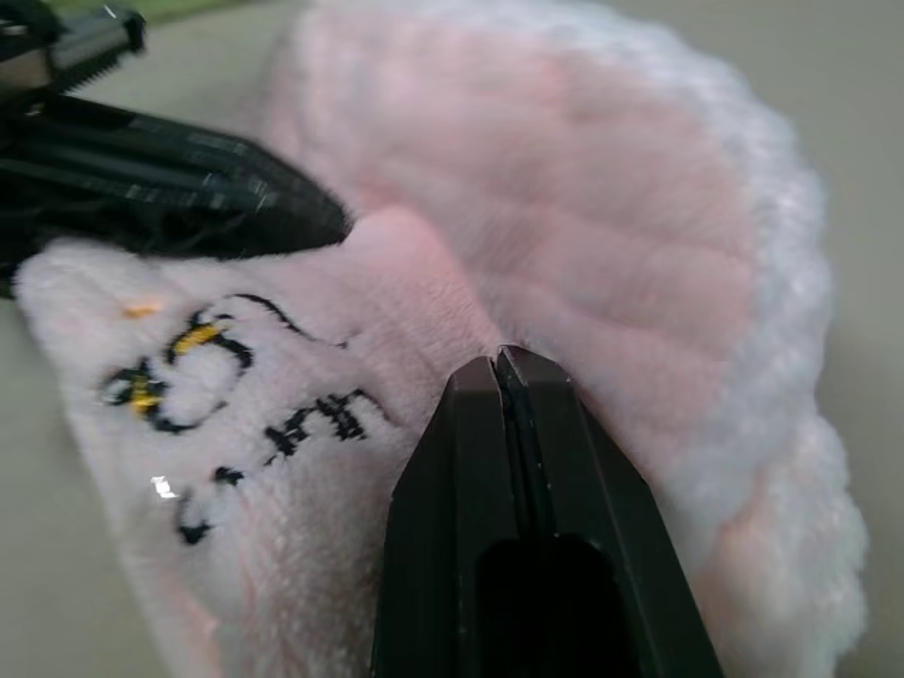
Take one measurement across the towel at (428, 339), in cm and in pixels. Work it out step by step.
Actual span ≈ 12.2 cm
Endpoints: (38, 339), (824, 339)
Apparent span = 824 - 38 = 786 px
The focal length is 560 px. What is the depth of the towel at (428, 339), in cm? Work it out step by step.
Depth = focal length * actual span / apparent span = 560 * 12.2 / 786 = 8.7 cm
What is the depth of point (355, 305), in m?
0.106
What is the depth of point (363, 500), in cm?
7.5
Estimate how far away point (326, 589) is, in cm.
6.6
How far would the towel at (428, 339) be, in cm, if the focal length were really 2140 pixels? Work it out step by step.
Depth = focal length * actual span / apparent span = 2140 * 12.2 / 786 = 33.2 cm
